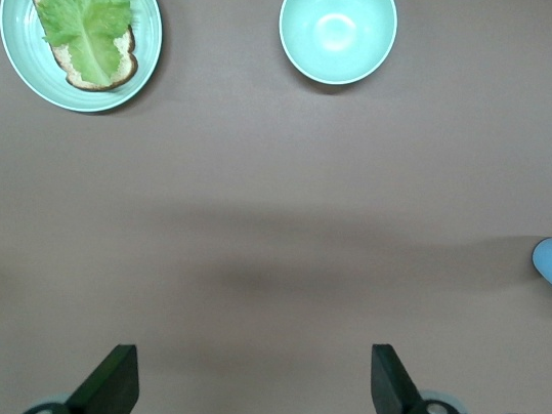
Query: More than 30 centimeters between the camera and point 187,250?
Result: yes
Query: What's the distance to point 242,405 from the camera position? Use a full sentence.
Result: The distance from the camera to point 242,405 comes out to 60.3 centimeters.
Query: Point 317,79 from point 149,405, distance? Use a full sentence.
Result: A string stretched from point 317,79 to point 149,405 would measure 53.3 centimeters.
Query: Guess how far point 297,209 is from the lens. Use a full sentence.
Result: The distance between the lens and point 297,209 is 54.6 centimeters.
Query: distance camera point 480,341
Use a full sentence.
Result: In camera coordinates, point 480,341 has a depth of 57.5 centimeters.
